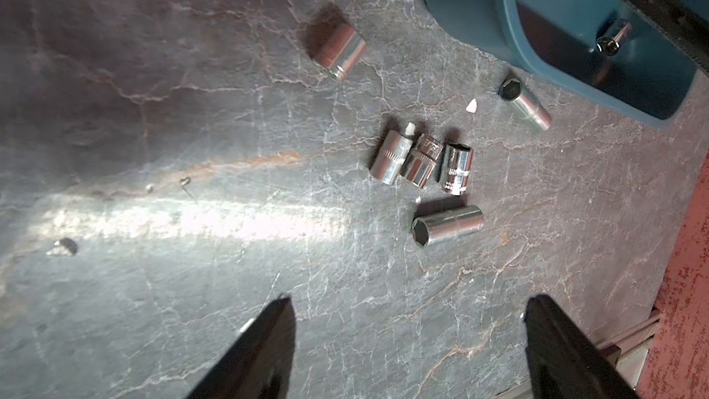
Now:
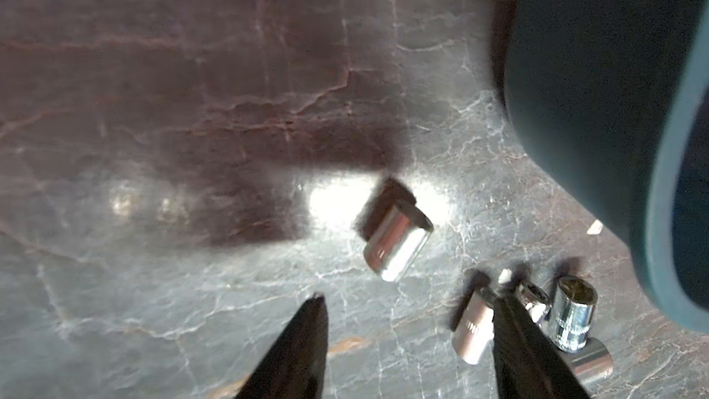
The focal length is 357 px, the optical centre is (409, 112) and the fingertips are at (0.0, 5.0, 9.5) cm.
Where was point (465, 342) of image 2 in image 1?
[381, 167]
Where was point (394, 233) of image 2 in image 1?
[340, 43]
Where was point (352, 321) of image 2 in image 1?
[293, 135]
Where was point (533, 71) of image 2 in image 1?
out of view
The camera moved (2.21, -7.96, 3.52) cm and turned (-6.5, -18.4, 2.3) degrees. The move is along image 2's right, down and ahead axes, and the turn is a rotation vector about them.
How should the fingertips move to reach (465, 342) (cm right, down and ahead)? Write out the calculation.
In image 1: (381, 167)
Lens distortion: small
Without the rotation = (381, 167) rotated by (6.5, 18.4, -2.3) degrees = (499, 125)
Shift in y = 125 − 342 = -217 px
Pixels from centre = 125 − 112 = 13 px
Depth = (focal length × move down − pixels from centre × move ahead) ÷ shift = (357 × (-7.96) − 13 × 3.52) ÷ (-217) = (-2841.72 − 45.76) ÷ (-217) = -2887.48 ÷ (-217) = 13.3 cm
Right of the camera ≈ 2.1 cm
Down from the camera ≈ 8.0 cm
Offset = (right, down, depth) − fingertips = (2.1, 8.0, 13.3) − (0.0, 5.0, 9.5) = (2.1, 3.0, 3.8) cm
Would the fingertips close on that exact spot? no
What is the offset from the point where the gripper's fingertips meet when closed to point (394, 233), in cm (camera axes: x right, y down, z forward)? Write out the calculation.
In image 1: (340, 43)
Lens distortion: small
Without the rotation = (340, 43) rotated by (6.5, 18.4, -2.3) degrees = (452, 1)
Shift in y = 1 − 233 = -232 px
Pixels from centre = 1 − 112 = -111 px
Depth = (focal length × move down − pixels from centre × move ahead) ÷ shift = (357 × (-7.96) − (-111) × 3.52) ÷ (-232) = (-2841.72 − (-390.72)) ÷ (-232) = -2451 ÷ (-232) = 10.6 cm
Right of the camera ≈ -0.4 cm
Down from the camera ≈ 3.4 cm
Offset = (right, down, depth) − fingertips = (-0.4, 3.4, 10.6) − (0.0, 5.0, 9.5) = (-0.4, -1.6, 1.1) cm
Would the fingertips close on that exact spot? no
